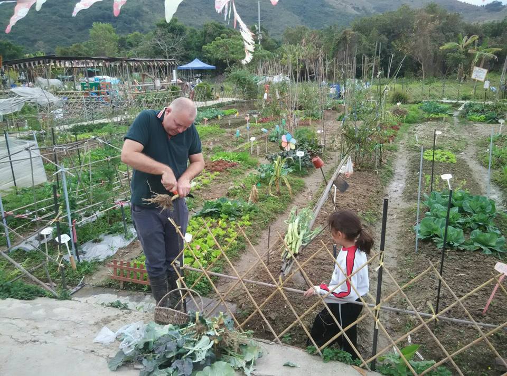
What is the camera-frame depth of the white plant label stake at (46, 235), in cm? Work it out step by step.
Opposite edges: (52, 226), (46, 261)
Real size across the line of sight ≈ 36.3 cm
Size in the image = √((52 − 46)² + (261 − 226)²) = 36 px
Focal length ≈ 370 px
Depth = focal length × real size / size in the image = 370 × 36.3 / 36 = 373.1 cm
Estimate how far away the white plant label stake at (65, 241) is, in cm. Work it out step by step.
Opposite edges: (58, 236), (76, 268)
Real size across the line of sight ≈ 39.0 cm
Size in the image = √((76 − 58)² + (268 − 236)²) = 37 px
Depth = focal length × real size / size in the image = 370 × 39.0 / 37 = 390.0 cm
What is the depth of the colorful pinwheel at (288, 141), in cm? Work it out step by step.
Opposite edges: (288, 132), (288, 151)
Real size across the line of sight ≈ 34.7 cm
Size in the image = 151 − 132 = 19 px
Depth = focal length × real size / size in the image = 370 × 34.7 / 19 = 675.7 cm
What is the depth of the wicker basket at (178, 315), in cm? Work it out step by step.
Opposite edges: (155, 308), (203, 308)
Real size across the line of sight ≈ 34.1 cm
Size in the image = 203 − 155 = 48 px
Depth = focal length × real size / size in the image = 370 × 34.1 / 48 = 262.9 cm
